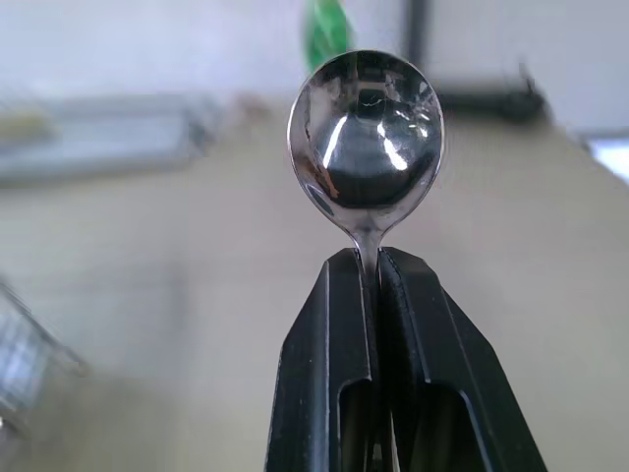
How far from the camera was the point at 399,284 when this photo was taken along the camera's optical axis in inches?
2.87

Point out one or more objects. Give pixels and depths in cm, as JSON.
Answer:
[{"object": "metal spoon", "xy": [366, 148], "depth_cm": 10.8}]

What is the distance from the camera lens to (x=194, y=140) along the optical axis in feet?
1.654

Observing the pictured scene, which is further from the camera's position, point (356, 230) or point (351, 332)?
point (356, 230)

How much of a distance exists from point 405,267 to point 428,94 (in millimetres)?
58

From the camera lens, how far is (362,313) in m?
0.066

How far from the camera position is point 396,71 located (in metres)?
0.108

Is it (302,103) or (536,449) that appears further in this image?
(302,103)

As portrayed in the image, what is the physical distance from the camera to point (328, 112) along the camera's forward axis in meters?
0.108

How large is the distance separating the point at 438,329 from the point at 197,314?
0.763 ft

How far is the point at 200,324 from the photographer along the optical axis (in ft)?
0.858

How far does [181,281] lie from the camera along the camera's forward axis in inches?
11.77

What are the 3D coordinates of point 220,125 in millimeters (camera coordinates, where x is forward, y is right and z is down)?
(539, -124, -154)

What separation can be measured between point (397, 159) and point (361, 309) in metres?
0.054

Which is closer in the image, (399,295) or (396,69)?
(399,295)

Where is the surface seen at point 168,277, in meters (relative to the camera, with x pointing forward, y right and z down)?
(0.305, -0.111, 0.033)

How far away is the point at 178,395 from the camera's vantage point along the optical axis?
0.218 meters
